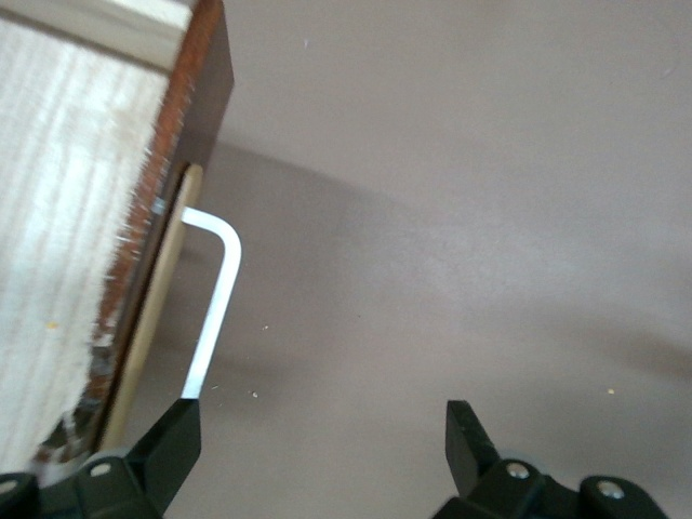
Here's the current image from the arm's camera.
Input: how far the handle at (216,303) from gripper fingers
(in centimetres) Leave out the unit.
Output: 7.5
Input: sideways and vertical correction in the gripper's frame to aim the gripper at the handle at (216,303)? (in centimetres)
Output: 5.2 to the left / 4.1 up
